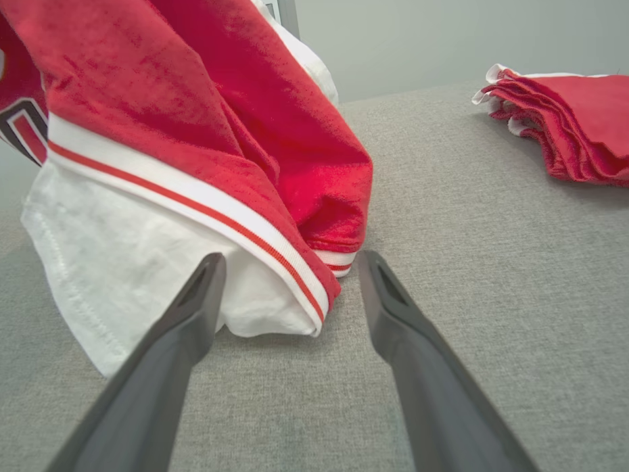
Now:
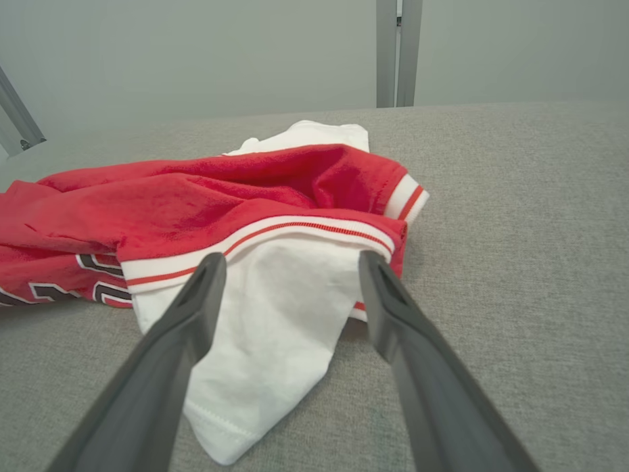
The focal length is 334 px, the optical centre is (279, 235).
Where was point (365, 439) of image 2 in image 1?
[232, 383]
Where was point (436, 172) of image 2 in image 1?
hidden
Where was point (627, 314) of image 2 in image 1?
[435, 244]
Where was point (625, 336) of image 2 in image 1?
[432, 260]
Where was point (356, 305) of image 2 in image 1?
hidden
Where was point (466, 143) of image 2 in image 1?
hidden
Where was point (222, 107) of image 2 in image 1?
hidden
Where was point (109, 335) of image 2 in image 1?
[8, 355]
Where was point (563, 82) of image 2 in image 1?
[429, 75]
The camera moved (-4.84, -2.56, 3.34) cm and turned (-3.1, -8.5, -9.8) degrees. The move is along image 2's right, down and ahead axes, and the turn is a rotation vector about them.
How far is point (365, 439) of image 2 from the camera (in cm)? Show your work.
In image 1: (232, 383)
Lens distortion: small
Corrected for the turn = (232, 383) rotated by (3.1, 8.5, 9.8) degrees = (260, 354)
Shift in x = 260 - 365 = -105 px
Pixels from centre = 260 - 279 = -19 px
Depth = (focal length × move right - pixels from centre × move ahead) / shift = (334 × (-4.84) - (-19) × 3.34) / (-105) = (-1616.56 - (-63.46)) / (-105) = -1553.1 / (-105) = 14.8 cm
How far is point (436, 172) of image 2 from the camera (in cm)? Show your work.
In image 1: hidden, so can't triangulate
Depth by eye ≈ 26.8 cm
